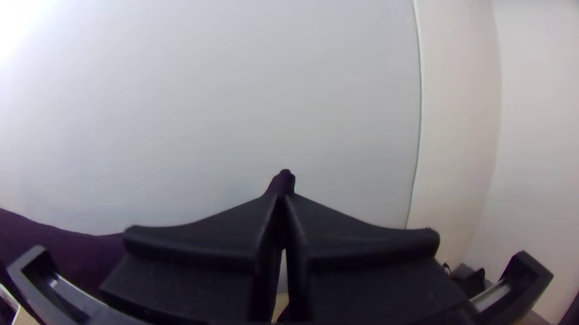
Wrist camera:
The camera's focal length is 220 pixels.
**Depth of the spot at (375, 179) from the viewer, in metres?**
0.637 m.

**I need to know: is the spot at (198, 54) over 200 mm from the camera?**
Yes.

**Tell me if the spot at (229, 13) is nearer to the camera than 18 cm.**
No.

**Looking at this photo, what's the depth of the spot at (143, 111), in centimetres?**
39.2 cm.

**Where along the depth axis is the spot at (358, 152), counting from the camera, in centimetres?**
59.0 cm.

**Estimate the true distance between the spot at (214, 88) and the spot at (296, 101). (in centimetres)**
18.8 cm.

